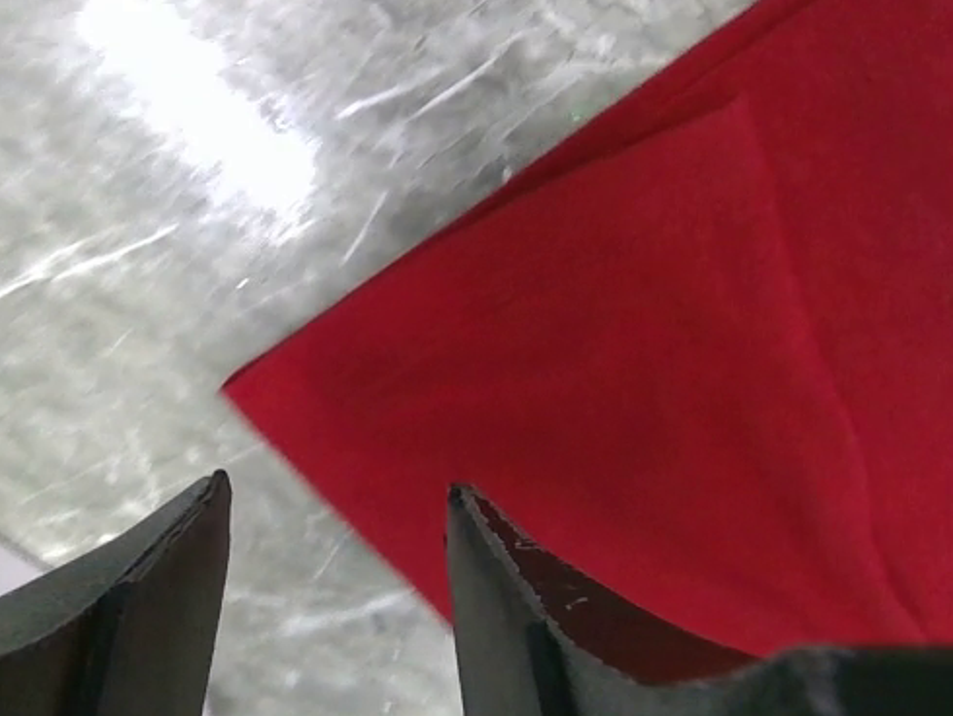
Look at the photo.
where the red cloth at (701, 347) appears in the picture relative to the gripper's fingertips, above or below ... above
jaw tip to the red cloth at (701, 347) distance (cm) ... 9.9
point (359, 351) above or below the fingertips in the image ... above
